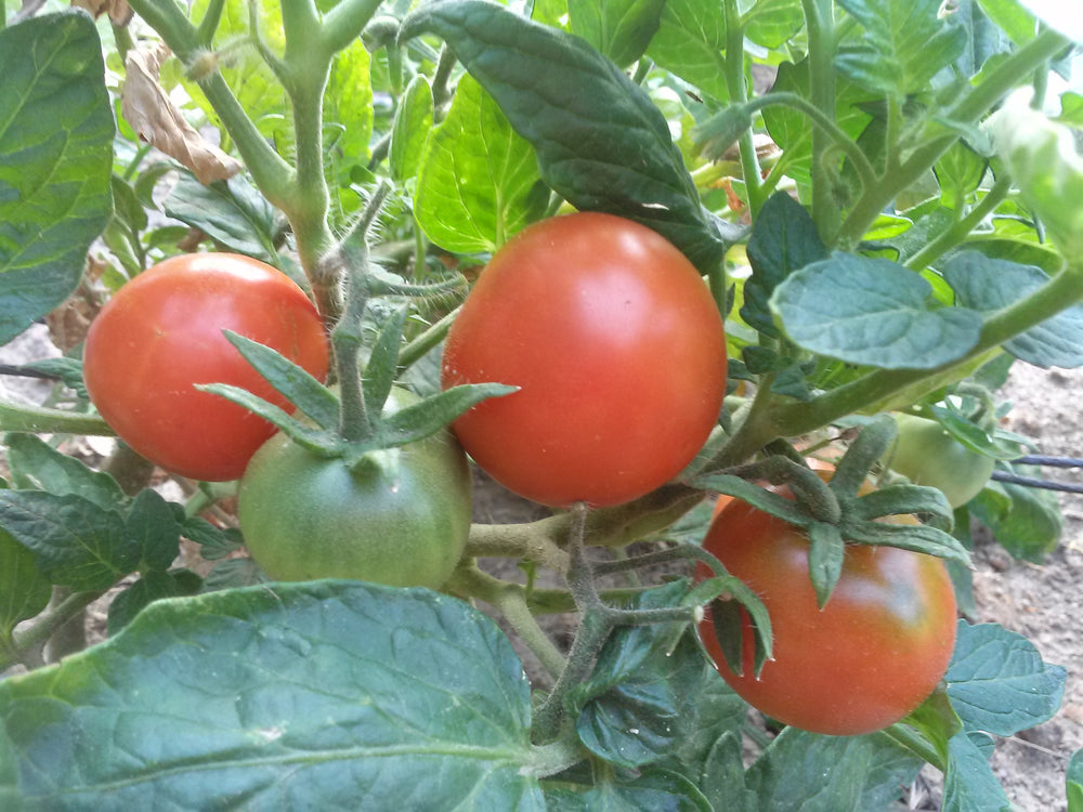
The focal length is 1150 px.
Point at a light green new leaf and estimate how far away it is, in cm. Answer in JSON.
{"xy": [478, 178], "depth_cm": 28.9}
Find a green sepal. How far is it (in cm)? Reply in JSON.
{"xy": [279, 419], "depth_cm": 24.0}
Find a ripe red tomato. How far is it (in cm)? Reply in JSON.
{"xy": [588, 362], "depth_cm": 25.4}
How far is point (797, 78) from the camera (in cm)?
32.2
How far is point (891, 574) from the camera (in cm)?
28.0
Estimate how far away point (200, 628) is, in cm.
23.7
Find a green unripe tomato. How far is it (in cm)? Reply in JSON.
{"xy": [357, 511], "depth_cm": 25.0}
